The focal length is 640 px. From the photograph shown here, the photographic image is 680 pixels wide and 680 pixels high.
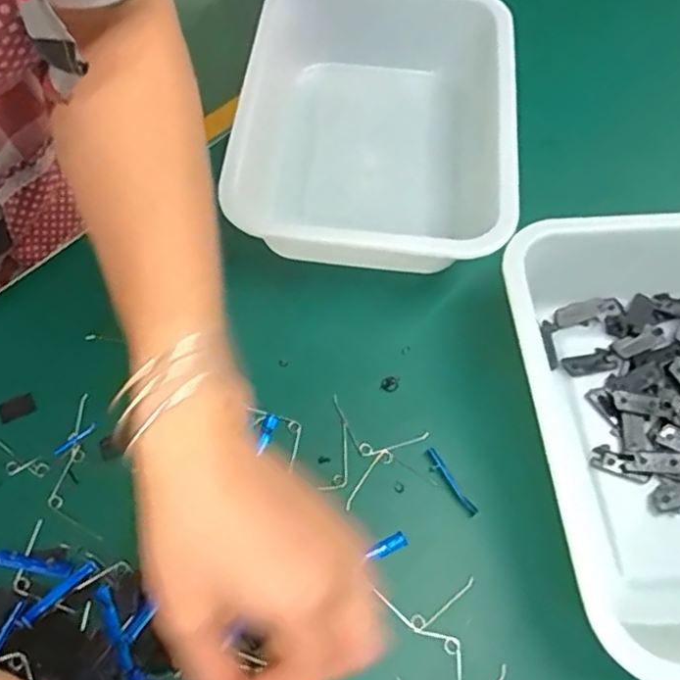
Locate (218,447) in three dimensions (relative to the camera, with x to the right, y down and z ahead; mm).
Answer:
(-49, 43, 253)

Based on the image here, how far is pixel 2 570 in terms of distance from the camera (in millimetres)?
340

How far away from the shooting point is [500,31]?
483 mm

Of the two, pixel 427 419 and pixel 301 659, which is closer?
pixel 301 659

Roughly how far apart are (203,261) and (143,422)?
77 millimetres

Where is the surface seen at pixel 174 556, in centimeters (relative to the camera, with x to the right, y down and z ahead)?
(-6.4, 8.3, 24.2)

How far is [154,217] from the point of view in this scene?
275 millimetres

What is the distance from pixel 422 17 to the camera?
499 mm

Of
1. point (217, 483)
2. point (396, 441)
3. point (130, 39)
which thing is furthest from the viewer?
point (396, 441)

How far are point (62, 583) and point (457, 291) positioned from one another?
0.291 metres

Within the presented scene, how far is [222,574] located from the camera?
0.788 ft

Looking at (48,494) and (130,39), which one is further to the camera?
(48,494)

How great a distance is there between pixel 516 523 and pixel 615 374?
0.118 meters

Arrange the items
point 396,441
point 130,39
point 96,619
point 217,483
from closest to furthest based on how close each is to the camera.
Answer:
point 217,483 → point 130,39 → point 96,619 → point 396,441

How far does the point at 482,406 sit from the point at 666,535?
0.393 ft

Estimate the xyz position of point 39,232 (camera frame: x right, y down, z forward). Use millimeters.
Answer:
(-236, -84, 481)

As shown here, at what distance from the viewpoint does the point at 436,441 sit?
0.392 m

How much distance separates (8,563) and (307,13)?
0.446m

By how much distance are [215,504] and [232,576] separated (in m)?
0.027

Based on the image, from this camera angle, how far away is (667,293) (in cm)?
44.0

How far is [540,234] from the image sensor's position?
1.269ft

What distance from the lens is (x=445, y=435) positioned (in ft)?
1.288
